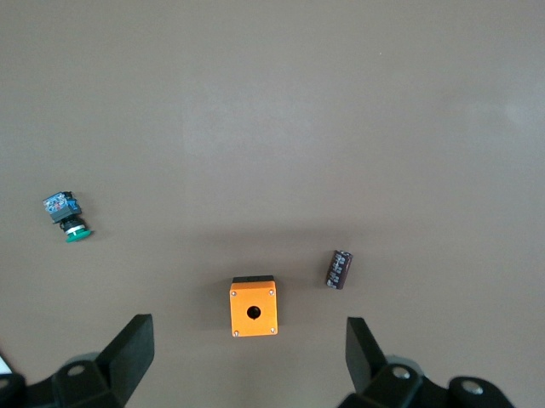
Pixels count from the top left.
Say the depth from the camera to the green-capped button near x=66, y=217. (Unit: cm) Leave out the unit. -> 52.1
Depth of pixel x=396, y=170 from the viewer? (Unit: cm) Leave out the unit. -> 56.4
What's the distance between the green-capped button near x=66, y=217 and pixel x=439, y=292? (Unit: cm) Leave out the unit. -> 65.1
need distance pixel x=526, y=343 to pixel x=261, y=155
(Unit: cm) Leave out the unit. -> 60.8
